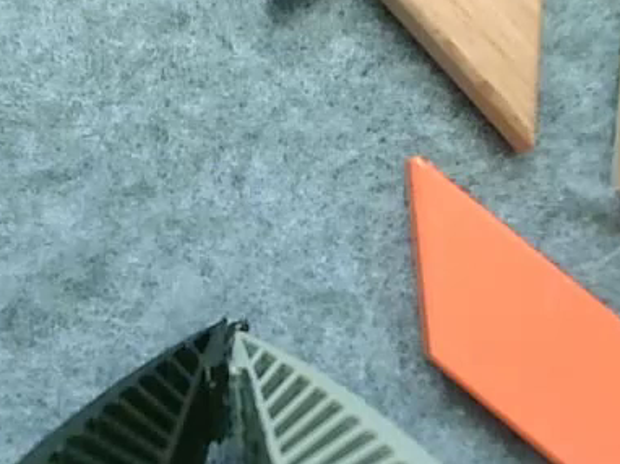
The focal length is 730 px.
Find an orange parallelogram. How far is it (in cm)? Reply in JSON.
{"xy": [515, 330], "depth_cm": 12.1}
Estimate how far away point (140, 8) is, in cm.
13.6
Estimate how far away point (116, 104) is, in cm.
13.5
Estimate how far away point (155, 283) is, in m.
0.13
